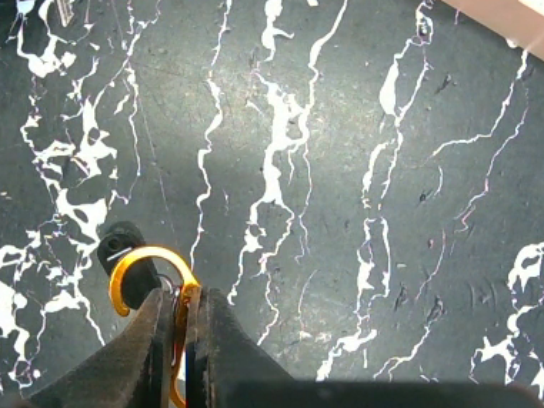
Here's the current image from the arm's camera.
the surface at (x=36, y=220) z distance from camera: 0.293 m
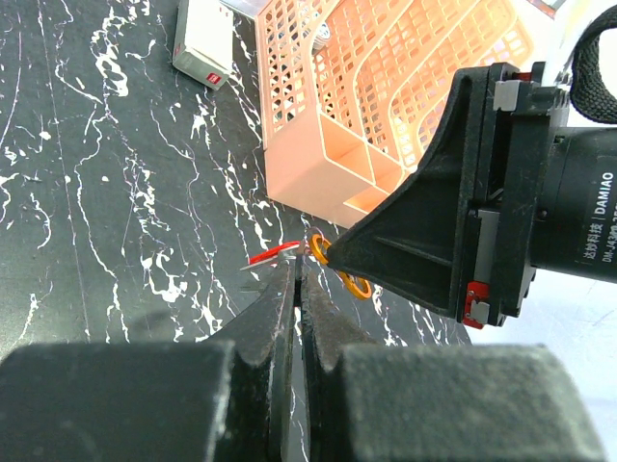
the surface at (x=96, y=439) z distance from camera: 0.029 m
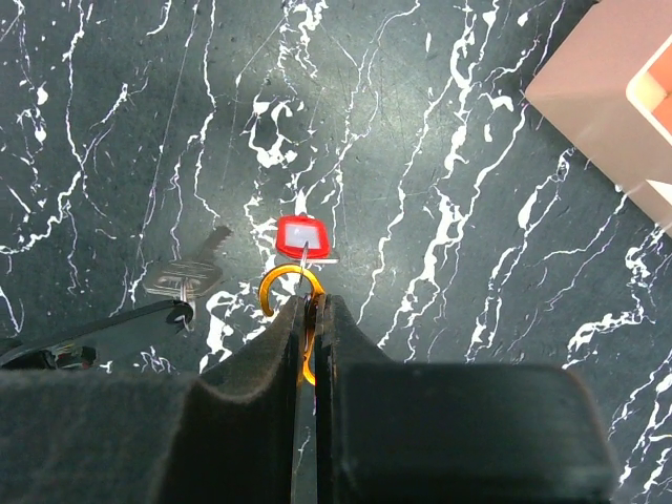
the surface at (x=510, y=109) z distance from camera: 0.266 m
